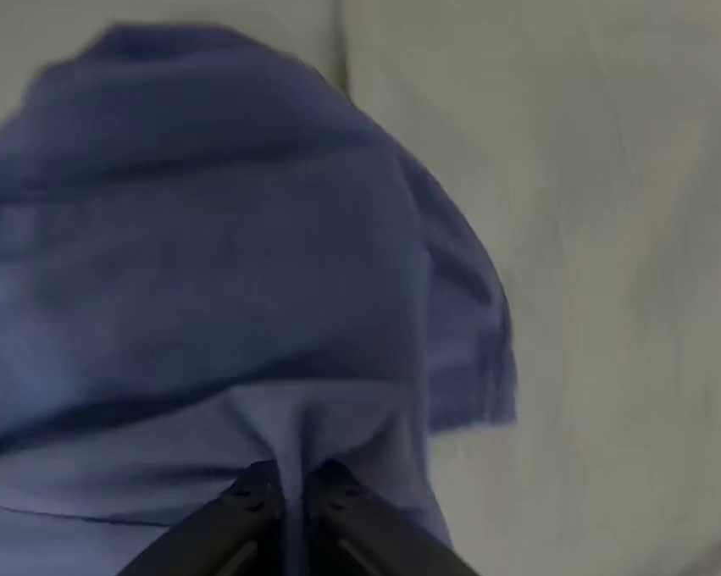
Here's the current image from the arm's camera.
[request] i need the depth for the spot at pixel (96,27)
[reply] around 200 mm
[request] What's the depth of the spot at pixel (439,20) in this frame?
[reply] around 167 mm
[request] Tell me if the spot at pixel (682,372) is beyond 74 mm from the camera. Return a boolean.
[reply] true
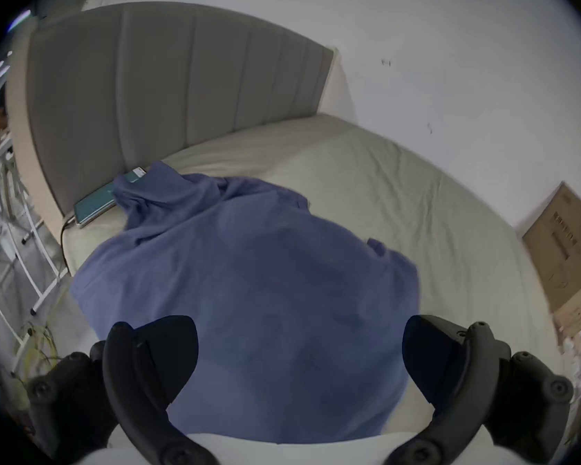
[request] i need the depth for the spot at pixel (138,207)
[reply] around 229 mm
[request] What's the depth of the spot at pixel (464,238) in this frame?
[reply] around 371 mm
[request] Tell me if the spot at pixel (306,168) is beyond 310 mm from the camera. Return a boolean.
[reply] true
